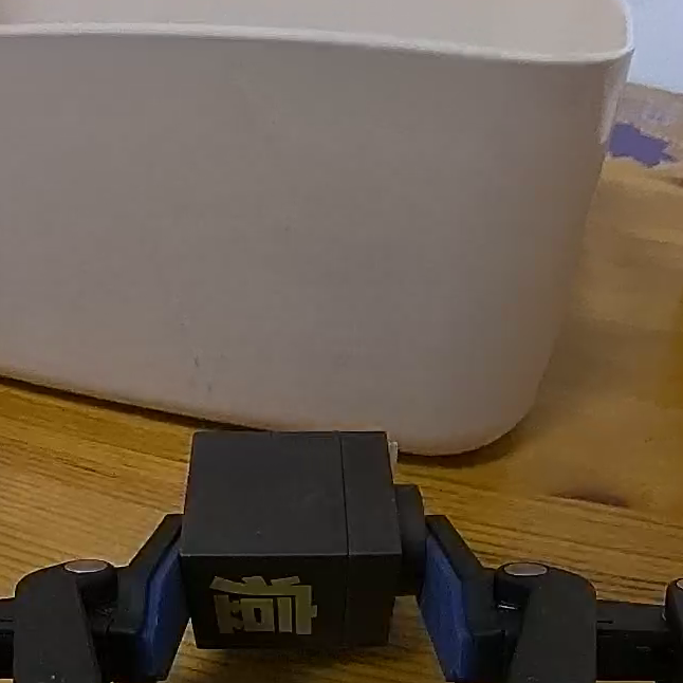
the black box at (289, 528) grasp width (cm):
3.4
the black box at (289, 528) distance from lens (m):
0.121
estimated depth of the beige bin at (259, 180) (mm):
165
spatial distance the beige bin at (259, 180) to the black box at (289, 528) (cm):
7.8
